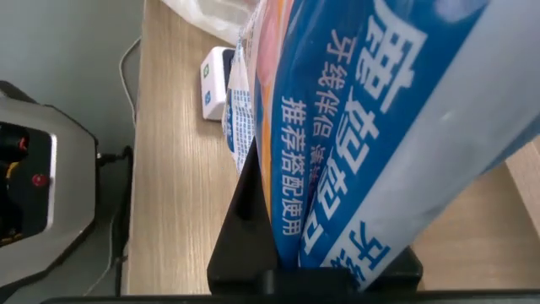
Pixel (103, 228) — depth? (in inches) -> 35.1
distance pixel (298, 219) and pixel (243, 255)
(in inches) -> 0.7
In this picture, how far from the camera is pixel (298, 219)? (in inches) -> 2.7
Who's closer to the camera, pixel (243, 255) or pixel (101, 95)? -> pixel (243, 255)
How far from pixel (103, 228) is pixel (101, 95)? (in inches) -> 19.3
